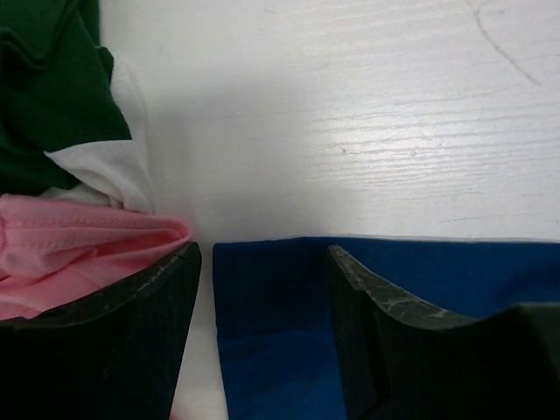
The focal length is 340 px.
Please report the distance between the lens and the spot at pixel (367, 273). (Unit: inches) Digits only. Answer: 4.2
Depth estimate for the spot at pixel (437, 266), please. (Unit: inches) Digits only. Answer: 5.9
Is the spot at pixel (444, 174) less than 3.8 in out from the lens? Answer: no
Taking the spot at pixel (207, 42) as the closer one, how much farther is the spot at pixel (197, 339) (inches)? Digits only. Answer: 0.8
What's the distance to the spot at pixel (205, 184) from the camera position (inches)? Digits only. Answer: 5.9
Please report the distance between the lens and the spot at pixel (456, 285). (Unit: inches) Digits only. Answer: 5.9
